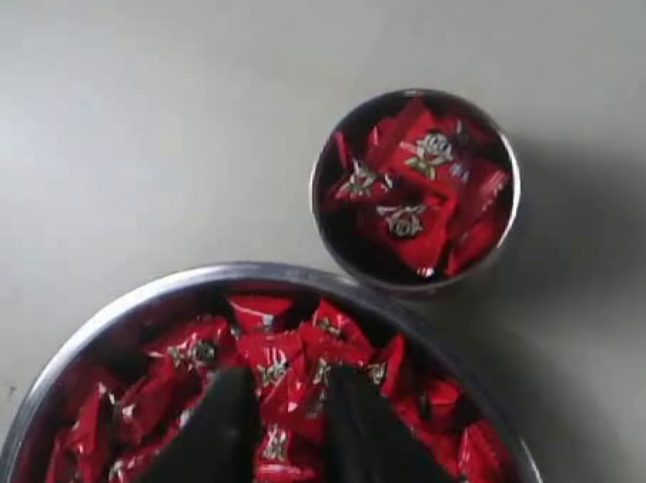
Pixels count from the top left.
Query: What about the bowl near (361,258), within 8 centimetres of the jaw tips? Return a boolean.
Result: False
